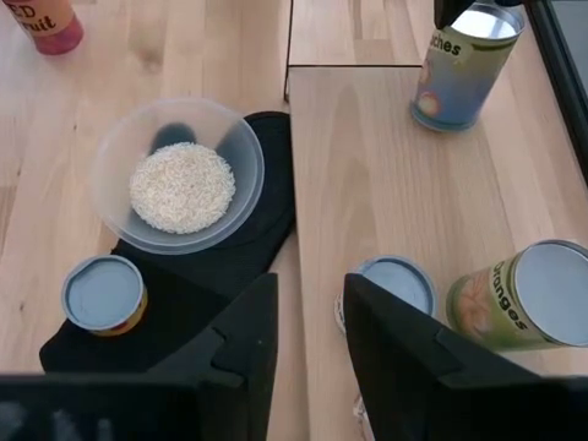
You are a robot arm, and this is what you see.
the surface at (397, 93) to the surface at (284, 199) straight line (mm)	166
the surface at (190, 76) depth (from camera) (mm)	469
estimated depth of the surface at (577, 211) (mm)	447
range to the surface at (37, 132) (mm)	427
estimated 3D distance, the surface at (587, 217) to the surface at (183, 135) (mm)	446
